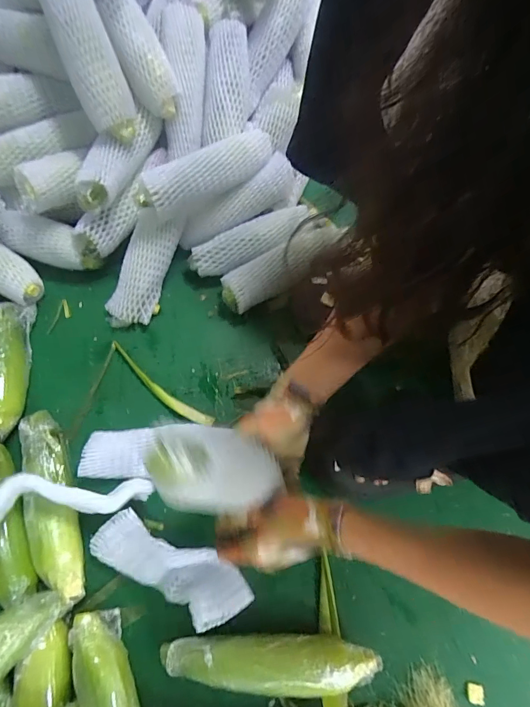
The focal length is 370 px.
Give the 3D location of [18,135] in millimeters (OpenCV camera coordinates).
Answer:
(-373, -326, 541)

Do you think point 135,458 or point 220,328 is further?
point 220,328

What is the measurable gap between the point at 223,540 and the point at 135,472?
0.175 meters

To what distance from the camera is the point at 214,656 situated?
1.303 ft

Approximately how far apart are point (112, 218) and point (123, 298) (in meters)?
0.127

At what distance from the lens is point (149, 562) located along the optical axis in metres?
0.434

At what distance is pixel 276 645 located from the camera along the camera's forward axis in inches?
16.00

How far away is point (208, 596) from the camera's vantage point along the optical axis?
0.427 m

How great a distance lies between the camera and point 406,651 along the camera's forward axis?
17.65 inches

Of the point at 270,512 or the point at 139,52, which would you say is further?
the point at 139,52

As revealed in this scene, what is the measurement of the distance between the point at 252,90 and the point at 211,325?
435mm

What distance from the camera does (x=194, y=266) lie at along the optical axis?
604 mm

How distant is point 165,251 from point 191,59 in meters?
0.306

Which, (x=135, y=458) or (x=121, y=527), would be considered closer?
(x=121, y=527)

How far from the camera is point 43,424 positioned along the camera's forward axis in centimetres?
48.4

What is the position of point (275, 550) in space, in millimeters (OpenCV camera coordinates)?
(9, 194, 358)

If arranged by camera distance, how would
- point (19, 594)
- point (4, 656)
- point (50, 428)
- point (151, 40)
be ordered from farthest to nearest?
point (151, 40)
point (50, 428)
point (19, 594)
point (4, 656)

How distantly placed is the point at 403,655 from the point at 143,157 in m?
0.784

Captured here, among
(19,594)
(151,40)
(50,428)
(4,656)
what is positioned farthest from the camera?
(151,40)

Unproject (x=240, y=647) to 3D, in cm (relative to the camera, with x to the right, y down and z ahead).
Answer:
(-2.9, 33.3, 40.5)

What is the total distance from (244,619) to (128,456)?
25.0 centimetres

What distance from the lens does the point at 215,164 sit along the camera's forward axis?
1.828ft

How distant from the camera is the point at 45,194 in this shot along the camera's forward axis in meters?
0.532
